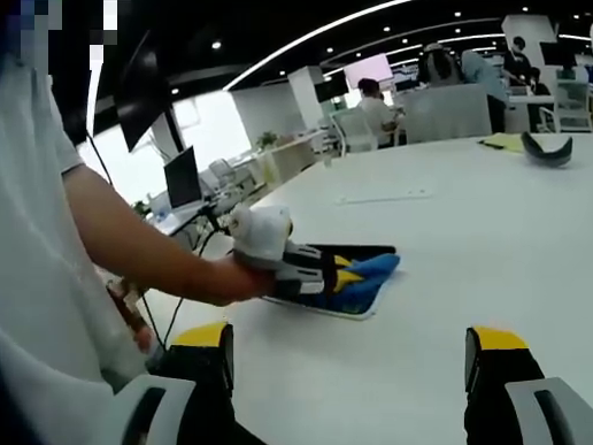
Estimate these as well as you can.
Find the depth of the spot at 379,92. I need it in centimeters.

212.3 cm

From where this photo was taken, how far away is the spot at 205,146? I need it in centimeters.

471.4 cm

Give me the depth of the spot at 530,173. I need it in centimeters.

39.4 cm

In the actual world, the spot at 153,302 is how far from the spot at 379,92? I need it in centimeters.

251.7 cm

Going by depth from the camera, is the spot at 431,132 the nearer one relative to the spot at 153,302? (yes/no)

no

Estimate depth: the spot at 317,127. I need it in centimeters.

563.9 cm

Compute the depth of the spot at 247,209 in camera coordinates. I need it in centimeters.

27.9 cm

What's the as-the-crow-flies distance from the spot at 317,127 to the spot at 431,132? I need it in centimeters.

500.1 cm

